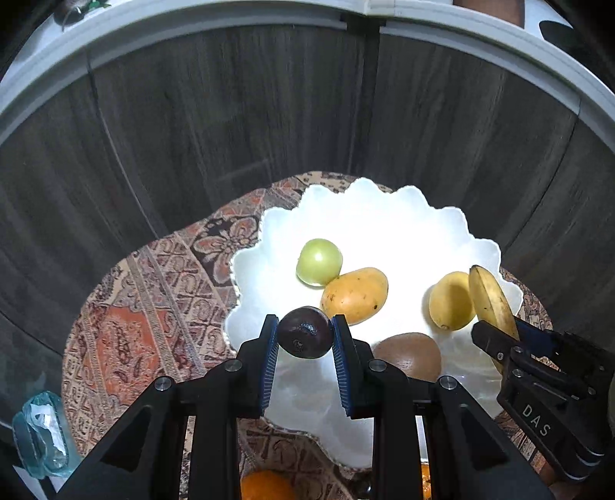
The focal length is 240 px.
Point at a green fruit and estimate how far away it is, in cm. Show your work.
Pixel: (319, 264)
Endpoints: (312, 285), (327, 240)
Apparent size = √((327 - 312)² + (285 - 240)²) = 47 px
Physical size ≈ 4.6 cm
Depth = focal length · physical size / apparent size = 240 · 4.6 / 47 = 23.5 cm
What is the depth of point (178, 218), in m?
0.35
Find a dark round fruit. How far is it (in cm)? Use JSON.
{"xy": [304, 332], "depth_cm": 10.3}
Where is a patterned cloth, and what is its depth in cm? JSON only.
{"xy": [152, 318], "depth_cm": 22.1}
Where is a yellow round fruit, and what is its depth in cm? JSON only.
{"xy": [451, 308], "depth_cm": 18.4}
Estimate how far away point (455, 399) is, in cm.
5.2
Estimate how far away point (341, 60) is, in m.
0.30
